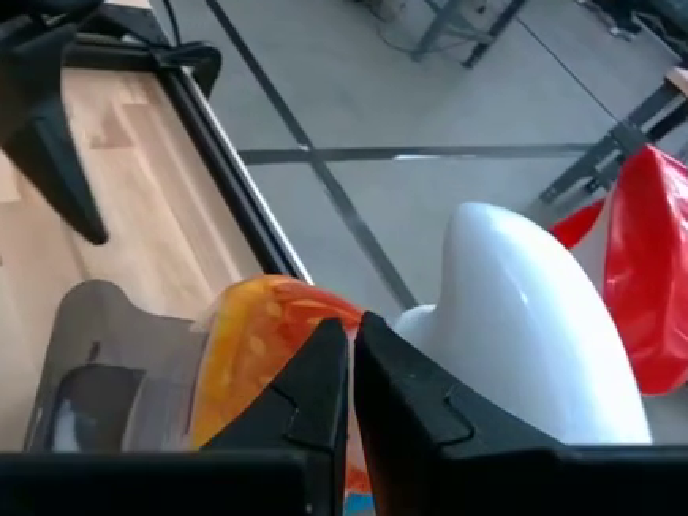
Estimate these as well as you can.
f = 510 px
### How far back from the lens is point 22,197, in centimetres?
35.2 centimetres

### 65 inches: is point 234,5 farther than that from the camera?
yep

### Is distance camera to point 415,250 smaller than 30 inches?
nope

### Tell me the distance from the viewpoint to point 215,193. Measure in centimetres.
45.1 centimetres

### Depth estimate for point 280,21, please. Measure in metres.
2.513 metres

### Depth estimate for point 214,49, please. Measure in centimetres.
51.9 centimetres

